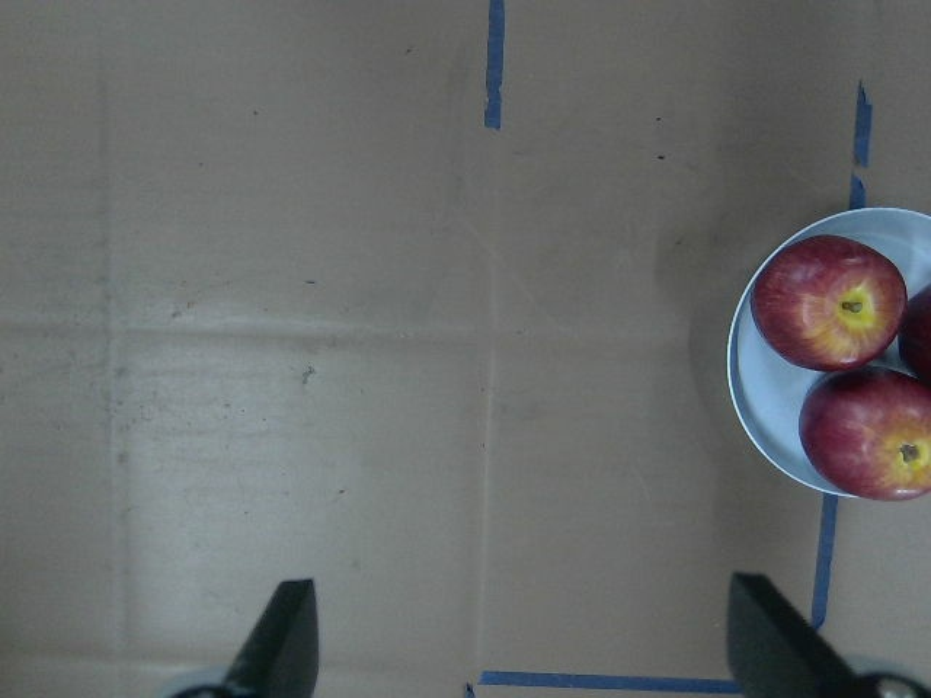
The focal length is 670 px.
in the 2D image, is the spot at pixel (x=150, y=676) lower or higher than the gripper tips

Lower

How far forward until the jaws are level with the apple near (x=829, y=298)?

8.3 inches

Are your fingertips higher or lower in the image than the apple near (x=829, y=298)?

Lower

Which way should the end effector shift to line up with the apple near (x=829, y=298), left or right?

Right

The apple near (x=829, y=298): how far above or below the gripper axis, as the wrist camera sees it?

2.6 inches up

